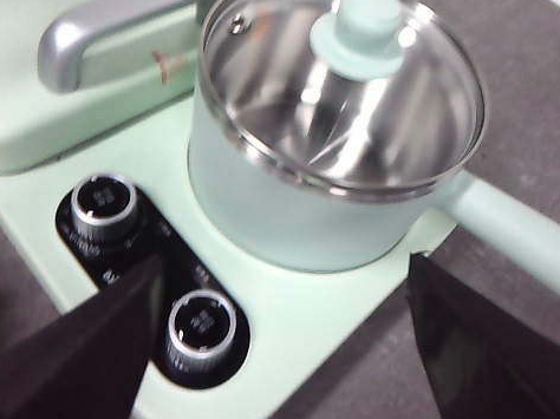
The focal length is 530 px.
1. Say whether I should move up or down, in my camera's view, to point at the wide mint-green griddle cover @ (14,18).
up
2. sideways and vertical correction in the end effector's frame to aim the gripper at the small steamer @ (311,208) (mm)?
right: 12 millimetres / down: 47 millimetres
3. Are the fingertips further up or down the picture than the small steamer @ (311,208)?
down
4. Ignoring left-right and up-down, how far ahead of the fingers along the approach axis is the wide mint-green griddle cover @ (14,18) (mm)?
232 millimetres
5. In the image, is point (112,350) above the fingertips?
no
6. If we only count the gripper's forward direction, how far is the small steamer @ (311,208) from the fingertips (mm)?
121 millimetres
